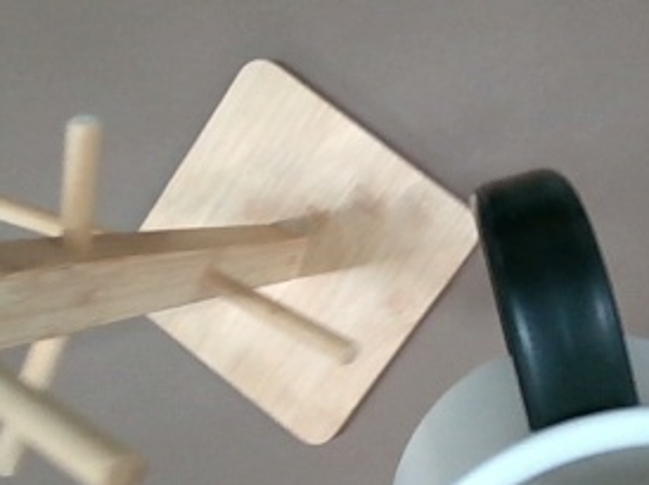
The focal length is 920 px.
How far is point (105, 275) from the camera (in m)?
0.303
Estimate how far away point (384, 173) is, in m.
0.490
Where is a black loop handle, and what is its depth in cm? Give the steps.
Location: (557, 304)
Endpoints: (522, 176), (584, 414)
Span in the image = sqrt((584 - 522)**2 + (414 - 176)**2) = 246 px
True span ~ 3.6 cm
Distance from the camera = focal length * true span / span in the image = 920 * 3.6 / 246 = 13.5 cm
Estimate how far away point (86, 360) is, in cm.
55.3
